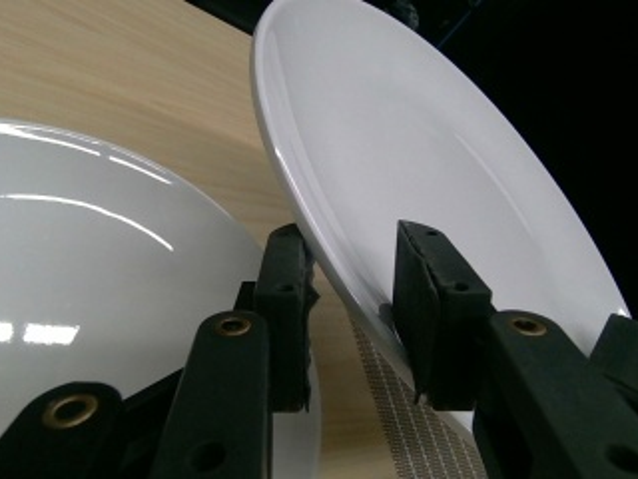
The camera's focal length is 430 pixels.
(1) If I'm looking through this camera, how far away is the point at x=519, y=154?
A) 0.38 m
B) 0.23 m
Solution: B
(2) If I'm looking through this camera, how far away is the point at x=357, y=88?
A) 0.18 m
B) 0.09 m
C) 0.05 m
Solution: A
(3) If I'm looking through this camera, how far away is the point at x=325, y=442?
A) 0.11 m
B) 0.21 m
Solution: B
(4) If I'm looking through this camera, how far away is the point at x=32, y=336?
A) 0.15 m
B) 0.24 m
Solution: A
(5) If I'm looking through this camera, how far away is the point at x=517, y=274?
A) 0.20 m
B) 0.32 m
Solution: A
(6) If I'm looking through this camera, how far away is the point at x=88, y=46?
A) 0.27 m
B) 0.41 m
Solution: A
